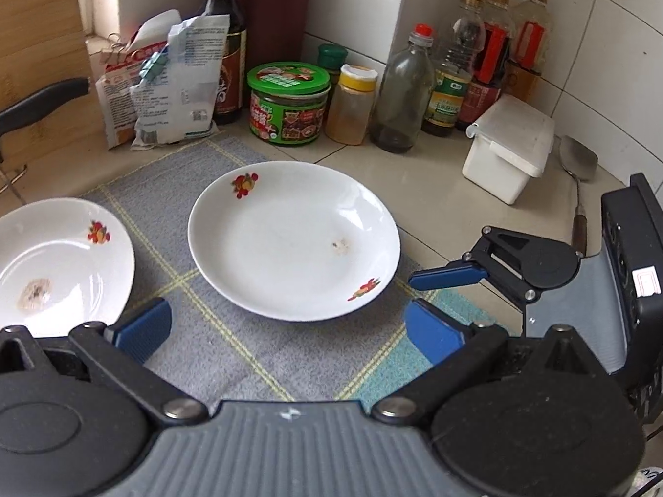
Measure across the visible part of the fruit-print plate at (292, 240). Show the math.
Physical size ~ 17.6 cm
Edges: (188, 220), (397, 262)
Size in the image = sqrt((397 - 188)**2 + (262 - 220)**2) = 213 px
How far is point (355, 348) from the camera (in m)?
0.26
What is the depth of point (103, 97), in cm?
37.4
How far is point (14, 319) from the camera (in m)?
0.22
